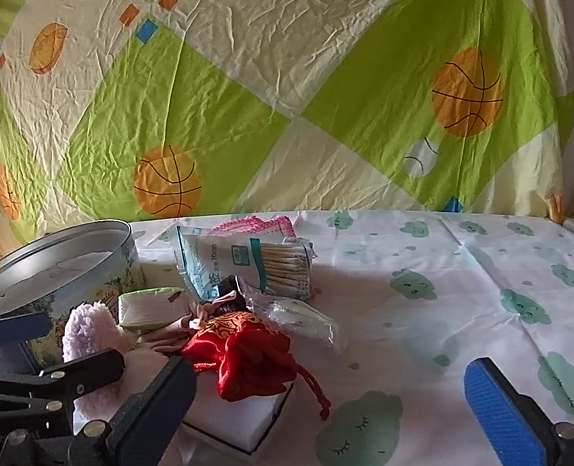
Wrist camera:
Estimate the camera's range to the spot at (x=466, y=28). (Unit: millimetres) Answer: 400 millimetres.
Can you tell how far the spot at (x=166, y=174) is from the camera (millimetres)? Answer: 561 millimetres.
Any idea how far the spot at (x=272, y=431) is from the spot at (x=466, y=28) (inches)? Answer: 23.6 inches.
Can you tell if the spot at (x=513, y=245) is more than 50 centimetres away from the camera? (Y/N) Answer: N.
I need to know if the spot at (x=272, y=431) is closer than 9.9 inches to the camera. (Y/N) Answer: Y.
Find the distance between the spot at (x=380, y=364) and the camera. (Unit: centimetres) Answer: 20.3 centimetres.
